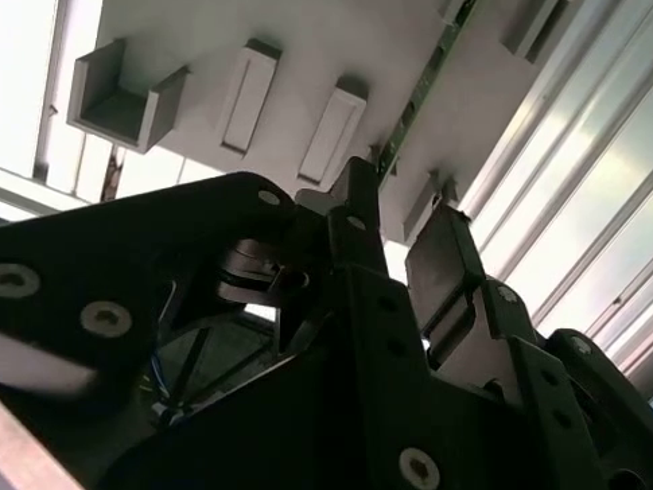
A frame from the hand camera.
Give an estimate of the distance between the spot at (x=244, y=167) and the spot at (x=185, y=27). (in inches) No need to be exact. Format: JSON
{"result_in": 3}
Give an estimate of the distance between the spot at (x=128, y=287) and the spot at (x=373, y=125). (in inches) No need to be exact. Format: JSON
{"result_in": 9}
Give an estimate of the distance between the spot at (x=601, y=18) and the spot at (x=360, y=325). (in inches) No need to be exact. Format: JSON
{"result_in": 9}
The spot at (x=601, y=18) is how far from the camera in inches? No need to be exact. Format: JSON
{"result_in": 10}
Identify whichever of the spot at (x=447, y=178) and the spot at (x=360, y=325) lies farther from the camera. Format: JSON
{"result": "spot at (x=447, y=178)"}
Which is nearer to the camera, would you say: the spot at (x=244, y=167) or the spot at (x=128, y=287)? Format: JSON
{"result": "spot at (x=128, y=287)"}
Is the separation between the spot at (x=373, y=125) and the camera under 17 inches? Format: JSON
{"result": true}
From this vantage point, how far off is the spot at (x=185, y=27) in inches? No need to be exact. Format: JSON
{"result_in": 10}
